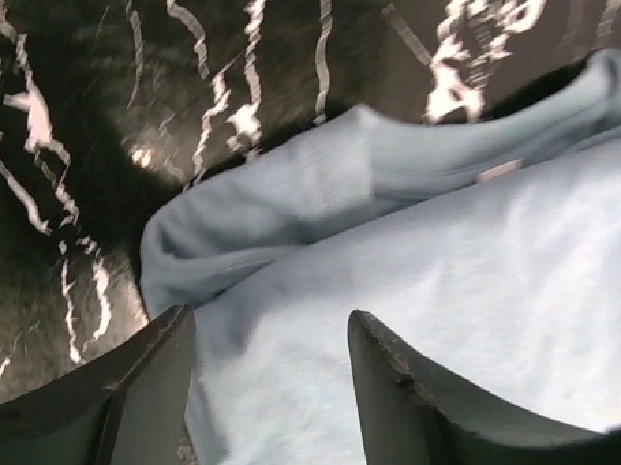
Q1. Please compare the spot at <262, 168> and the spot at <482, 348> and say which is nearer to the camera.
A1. the spot at <262, 168>

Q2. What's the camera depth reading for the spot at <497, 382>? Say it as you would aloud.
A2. twenty-four centimetres

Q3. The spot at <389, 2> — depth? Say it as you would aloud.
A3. twenty centimetres

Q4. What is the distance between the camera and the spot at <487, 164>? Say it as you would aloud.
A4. twenty-four centimetres

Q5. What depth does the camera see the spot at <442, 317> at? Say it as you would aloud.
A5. twenty-one centimetres

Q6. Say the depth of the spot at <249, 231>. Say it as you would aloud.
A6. eighteen centimetres

